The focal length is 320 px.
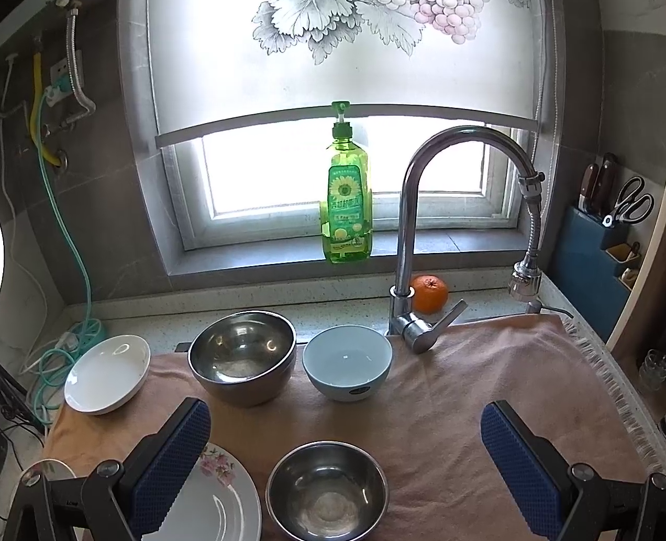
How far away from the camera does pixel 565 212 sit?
54.8 centimetres

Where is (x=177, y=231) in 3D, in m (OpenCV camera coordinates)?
(-0.346, -0.095, 0.663)

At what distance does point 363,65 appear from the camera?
1.613 feet

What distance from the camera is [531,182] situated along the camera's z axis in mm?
339

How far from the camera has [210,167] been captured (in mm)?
645

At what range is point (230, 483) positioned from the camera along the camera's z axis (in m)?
0.274

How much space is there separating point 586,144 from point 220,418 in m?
0.809

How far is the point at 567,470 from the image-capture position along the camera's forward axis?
2.22 inches

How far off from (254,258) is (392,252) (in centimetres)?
27.1

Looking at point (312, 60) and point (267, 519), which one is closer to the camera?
point (267, 519)

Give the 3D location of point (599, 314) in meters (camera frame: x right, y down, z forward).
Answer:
(0.486, 0.064, 0.439)

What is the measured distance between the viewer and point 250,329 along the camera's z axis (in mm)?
445

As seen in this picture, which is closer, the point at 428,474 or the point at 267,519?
the point at 267,519

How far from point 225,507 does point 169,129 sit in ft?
2.025

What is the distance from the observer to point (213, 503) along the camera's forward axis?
26.1 centimetres

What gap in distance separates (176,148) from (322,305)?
1.496ft

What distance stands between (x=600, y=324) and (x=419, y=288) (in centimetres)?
36.0

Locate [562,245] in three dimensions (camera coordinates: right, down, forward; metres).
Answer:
(0.487, -0.068, 0.565)

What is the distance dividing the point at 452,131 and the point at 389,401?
338mm

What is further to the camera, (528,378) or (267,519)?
(528,378)

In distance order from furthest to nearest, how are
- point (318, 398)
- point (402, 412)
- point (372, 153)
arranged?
1. point (372, 153)
2. point (318, 398)
3. point (402, 412)

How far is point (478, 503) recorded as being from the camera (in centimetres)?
24.8

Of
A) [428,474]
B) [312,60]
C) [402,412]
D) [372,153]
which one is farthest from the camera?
[372,153]
